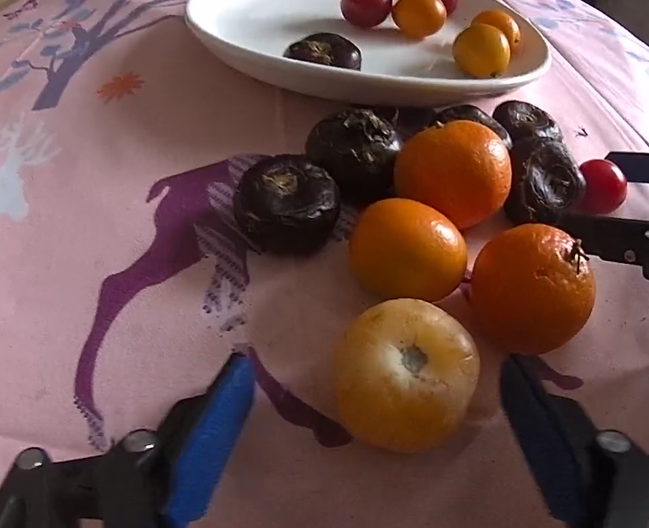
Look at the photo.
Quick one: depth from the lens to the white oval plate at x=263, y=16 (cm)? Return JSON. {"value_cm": 27.3}
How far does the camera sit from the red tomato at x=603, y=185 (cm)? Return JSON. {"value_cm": 16.2}
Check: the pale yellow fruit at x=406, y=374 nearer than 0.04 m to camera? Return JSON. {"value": false}
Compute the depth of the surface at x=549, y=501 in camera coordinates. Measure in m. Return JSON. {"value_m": 0.066}
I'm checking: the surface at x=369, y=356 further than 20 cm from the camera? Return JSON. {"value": false}
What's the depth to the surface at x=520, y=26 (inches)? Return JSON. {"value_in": 10.1}
